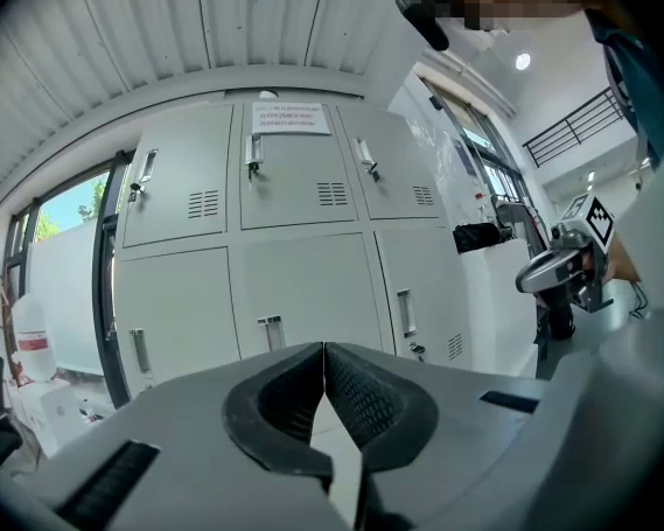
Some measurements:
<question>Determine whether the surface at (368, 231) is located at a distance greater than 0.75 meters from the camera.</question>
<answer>no</answer>
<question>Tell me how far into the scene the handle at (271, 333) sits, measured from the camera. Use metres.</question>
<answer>0.323 meters</answer>
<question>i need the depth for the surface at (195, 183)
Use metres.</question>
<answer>0.318 meters</answer>
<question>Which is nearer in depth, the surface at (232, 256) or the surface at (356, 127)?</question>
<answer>the surface at (232, 256)</answer>
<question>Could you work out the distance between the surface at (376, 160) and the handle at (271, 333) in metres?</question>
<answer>0.528 meters</answer>
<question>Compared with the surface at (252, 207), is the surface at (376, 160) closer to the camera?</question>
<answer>no</answer>
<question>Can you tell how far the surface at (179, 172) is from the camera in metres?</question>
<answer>0.309 meters</answer>
